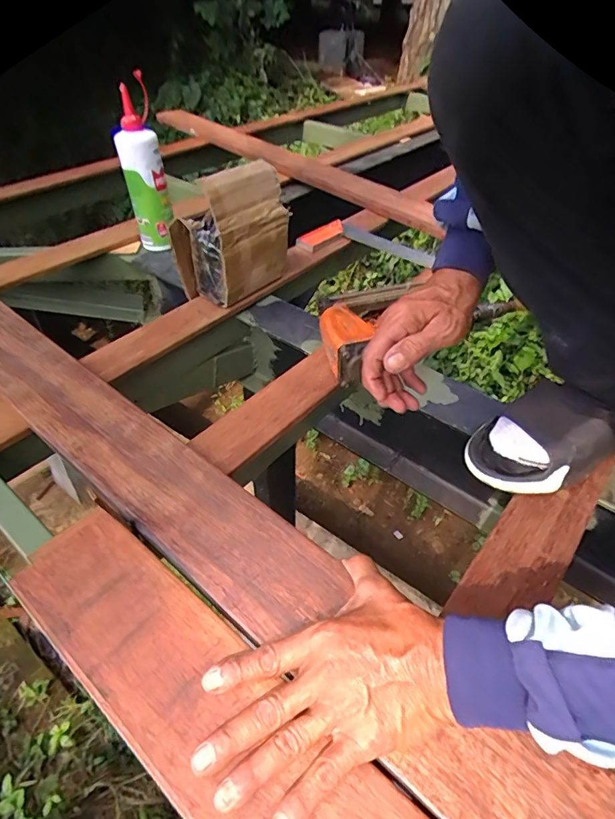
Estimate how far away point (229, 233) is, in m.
0.62
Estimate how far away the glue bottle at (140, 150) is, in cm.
77.1
